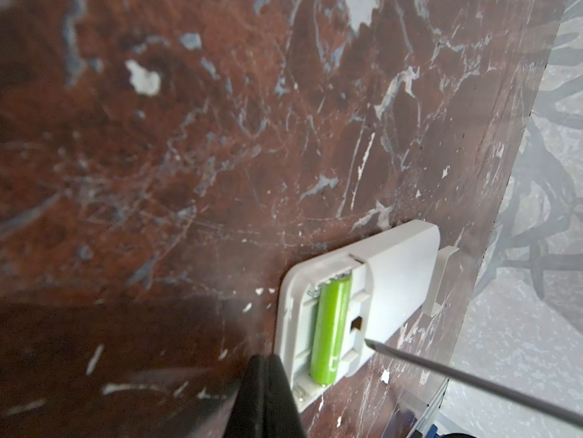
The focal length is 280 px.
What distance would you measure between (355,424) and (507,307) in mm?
500

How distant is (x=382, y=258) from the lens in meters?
0.131

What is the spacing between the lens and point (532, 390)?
0.542 metres

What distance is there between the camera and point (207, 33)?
57mm

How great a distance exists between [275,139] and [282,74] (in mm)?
16

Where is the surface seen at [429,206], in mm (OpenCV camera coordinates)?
(96, -9, 209)

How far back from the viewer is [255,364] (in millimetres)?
86

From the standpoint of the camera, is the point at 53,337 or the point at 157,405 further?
the point at 157,405

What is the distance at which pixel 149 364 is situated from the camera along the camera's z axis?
0.218 ft

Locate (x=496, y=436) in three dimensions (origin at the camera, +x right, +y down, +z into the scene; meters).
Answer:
(0.376, 0.377, 0.570)

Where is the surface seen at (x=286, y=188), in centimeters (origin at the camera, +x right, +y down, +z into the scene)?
(-0.2, -0.9, 8.8)

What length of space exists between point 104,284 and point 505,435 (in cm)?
75.3

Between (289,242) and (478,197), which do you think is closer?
(289,242)

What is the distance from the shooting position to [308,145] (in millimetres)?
91

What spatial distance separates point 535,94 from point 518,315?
0.362m

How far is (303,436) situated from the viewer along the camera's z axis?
64mm

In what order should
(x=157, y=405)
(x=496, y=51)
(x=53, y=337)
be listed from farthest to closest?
(x=496, y=51) > (x=157, y=405) > (x=53, y=337)

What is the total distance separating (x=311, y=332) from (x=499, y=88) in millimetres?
300

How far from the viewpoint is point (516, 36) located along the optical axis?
0.282 metres

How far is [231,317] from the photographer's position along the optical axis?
0.084 meters

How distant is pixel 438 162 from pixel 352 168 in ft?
0.374

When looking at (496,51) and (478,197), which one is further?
(478,197)

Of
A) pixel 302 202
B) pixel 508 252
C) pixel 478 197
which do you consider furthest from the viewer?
pixel 508 252
